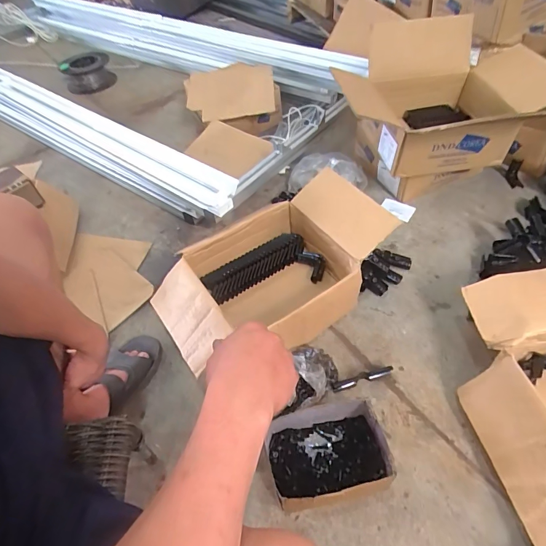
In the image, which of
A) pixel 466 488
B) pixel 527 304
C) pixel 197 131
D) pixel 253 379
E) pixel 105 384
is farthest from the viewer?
pixel 197 131

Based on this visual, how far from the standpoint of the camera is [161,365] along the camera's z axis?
0.862m

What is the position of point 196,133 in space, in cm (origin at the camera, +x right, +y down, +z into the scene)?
(-32.0, -58.1, 154.7)

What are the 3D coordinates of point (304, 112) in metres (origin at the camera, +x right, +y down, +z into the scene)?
(0.126, -0.639, 1.479)

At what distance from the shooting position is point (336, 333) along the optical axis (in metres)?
0.863

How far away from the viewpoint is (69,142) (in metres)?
1.461

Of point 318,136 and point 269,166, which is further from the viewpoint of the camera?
point 318,136

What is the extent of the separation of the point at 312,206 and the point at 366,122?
36.7 centimetres

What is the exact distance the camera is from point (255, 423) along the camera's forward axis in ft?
0.989

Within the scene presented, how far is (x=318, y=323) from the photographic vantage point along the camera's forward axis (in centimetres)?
82.9

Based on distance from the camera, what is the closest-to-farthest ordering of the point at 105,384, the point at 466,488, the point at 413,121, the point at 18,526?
the point at 18,526 → the point at 466,488 → the point at 105,384 → the point at 413,121

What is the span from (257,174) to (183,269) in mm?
361

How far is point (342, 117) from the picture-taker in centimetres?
116.3

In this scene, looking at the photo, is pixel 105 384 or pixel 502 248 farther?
pixel 502 248

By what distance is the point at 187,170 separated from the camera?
104.5 centimetres

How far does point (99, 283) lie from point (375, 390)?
0.788m

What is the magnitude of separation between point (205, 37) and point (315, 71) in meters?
0.835

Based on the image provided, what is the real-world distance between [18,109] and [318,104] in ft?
4.613

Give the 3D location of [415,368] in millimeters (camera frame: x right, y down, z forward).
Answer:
(301, 202, 784)

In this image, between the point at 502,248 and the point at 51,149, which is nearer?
the point at 502,248

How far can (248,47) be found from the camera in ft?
5.747

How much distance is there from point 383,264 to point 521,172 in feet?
2.152

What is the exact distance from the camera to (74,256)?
3.813 ft
